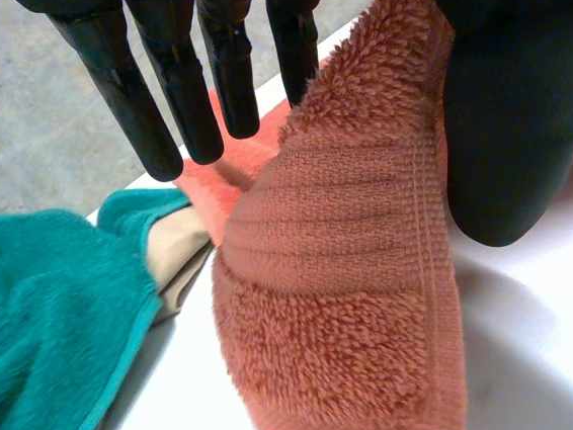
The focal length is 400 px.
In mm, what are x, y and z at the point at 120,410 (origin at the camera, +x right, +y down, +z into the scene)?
(-74, 88, 178)

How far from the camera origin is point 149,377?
18.6cm

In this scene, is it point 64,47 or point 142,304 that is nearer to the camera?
point 142,304

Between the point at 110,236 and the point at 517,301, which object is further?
the point at 110,236

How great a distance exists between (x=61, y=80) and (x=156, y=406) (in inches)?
21.03

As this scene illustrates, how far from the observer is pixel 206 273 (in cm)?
23.6

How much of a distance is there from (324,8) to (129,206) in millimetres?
491

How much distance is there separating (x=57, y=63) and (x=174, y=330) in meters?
0.502

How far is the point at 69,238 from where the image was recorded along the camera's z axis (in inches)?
12.13

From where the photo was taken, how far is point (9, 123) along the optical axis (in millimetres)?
548

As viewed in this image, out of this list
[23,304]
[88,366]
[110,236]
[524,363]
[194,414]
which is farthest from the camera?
[110,236]

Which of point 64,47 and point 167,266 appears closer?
point 167,266

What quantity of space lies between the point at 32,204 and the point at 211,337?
0.527m

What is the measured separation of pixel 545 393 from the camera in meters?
0.100

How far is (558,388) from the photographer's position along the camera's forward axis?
0.325 ft

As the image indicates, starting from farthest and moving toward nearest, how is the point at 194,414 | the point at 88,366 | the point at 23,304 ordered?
the point at 23,304
the point at 88,366
the point at 194,414

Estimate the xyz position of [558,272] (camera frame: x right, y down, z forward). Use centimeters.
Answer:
(8.4, 1.8, 12.0)

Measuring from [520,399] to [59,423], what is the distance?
171mm

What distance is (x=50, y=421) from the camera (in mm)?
164

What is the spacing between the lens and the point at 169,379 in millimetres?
179

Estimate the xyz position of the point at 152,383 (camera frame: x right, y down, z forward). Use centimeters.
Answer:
(-6.1, 7.7, 18.2)

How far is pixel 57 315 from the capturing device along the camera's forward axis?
20.3cm

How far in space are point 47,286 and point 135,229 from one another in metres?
0.063
